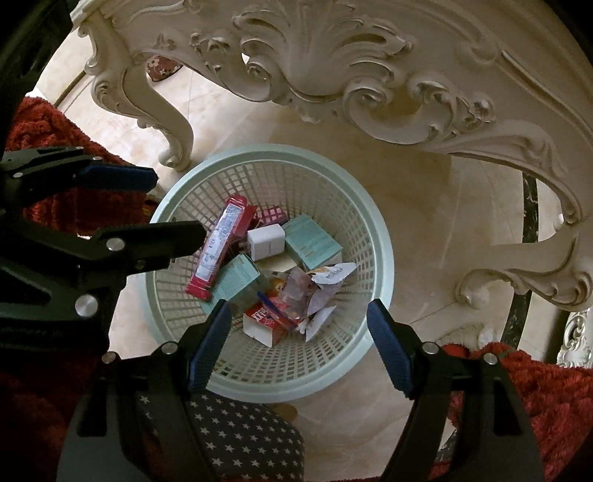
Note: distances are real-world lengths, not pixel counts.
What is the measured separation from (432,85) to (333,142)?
42.4 cm

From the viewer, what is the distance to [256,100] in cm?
17.9

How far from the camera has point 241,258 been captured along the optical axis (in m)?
0.28

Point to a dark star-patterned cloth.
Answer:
(241,438)

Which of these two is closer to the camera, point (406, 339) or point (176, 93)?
point (406, 339)

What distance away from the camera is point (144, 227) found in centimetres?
7.2

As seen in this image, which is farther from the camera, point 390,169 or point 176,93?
point 176,93

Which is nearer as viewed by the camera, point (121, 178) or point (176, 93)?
point (121, 178)

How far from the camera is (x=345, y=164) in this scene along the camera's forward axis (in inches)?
18.91

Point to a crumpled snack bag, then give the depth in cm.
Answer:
(319, 293), 22.5 cm

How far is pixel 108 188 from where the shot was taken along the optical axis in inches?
4.06

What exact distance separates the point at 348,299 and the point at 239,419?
0.19 metres

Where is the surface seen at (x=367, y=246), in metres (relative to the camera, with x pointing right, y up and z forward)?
(0.063, -0.001, 0.207)

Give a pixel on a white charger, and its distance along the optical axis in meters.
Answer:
(266, 243), 0.282 meters

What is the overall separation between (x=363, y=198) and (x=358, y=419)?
420mm

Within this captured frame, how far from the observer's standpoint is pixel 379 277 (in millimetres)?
189

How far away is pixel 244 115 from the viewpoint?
0.53m

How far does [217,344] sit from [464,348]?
41.0 centimetres

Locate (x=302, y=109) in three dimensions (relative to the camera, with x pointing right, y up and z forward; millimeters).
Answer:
(2, 115, 169)

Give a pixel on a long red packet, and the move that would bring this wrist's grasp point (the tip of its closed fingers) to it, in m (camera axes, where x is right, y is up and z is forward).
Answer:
(219, 247), offset (-0.098, 0.034, 0.130)

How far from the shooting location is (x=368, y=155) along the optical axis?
0.48 m
